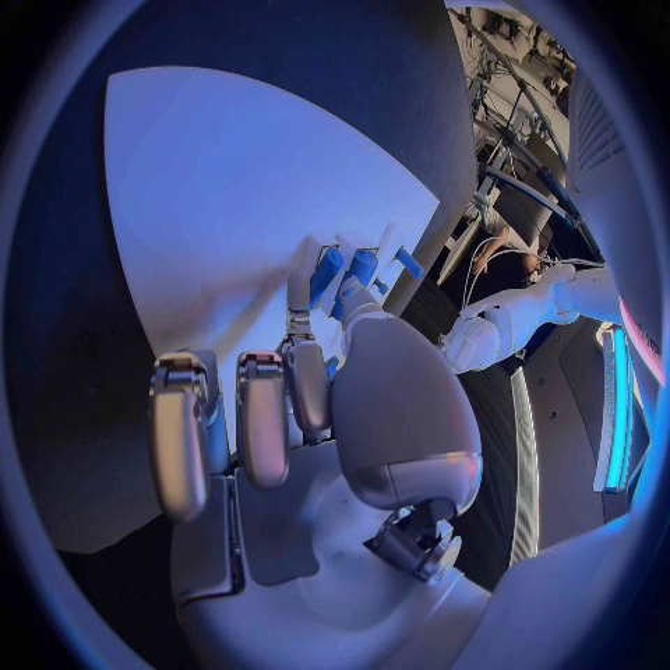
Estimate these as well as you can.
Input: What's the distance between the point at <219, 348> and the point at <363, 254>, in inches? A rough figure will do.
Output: Roughly 5 in.
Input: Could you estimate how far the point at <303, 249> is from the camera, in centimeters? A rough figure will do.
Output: Roughly 13 cm.
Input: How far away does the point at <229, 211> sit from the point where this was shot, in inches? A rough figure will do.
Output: Roughly 3 in.
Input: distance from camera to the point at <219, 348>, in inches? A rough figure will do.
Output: Roughly 5 in.
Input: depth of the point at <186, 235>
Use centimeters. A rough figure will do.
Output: Roughly 7 cm.
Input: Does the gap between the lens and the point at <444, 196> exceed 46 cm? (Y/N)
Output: N.
